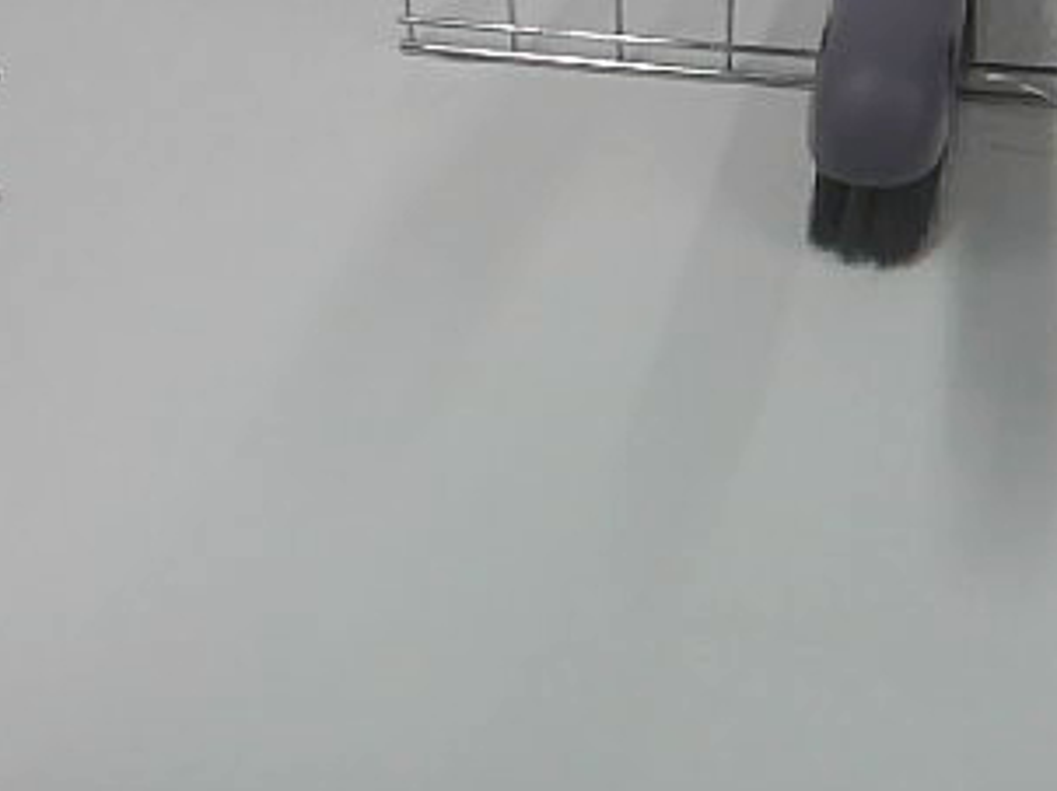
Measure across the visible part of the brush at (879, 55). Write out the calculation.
Physical size ≈ 2.8 cm
Edge pixels: (819, 47), (957, 66)
Apparent size = sqrt((957 - 819)^2 + (66 - 47)^2) = 139 px
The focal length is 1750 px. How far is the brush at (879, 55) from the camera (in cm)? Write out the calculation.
Distance from the camera = focal length * physical size / apparent size = 1750 * 2.8 / 139 = 35.3 cm
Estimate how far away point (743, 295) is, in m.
0.510
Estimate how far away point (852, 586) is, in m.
0.439
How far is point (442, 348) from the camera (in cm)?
50.2
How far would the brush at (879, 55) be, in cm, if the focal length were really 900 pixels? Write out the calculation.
Distance from the camera = focal length * physical size / apparent size = 900 * 2.8 / 139 = 18.1 cm
